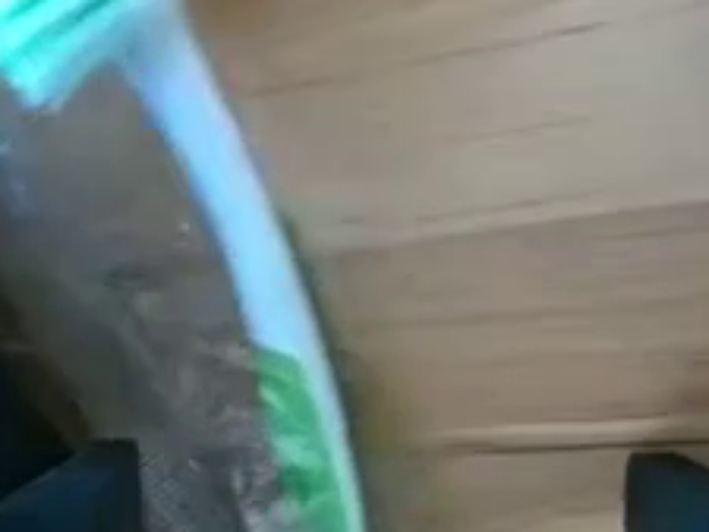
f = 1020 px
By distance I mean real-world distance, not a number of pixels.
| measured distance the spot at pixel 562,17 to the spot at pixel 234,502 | 3 inches |
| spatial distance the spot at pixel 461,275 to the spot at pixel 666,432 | 1 inch |
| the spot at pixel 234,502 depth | 5 inches |
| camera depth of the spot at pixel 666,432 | 4 inches |
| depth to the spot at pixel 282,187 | 4 inches |
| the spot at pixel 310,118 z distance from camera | 4 inches |
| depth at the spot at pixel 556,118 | 3 inches |
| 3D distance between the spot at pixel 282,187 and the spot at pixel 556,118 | 1 inch |
